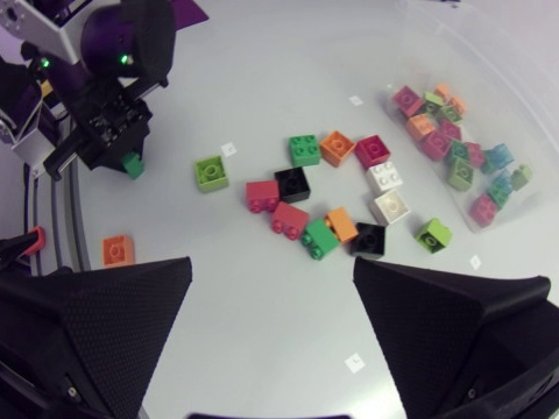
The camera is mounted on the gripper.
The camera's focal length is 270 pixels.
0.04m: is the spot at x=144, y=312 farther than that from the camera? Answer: yes
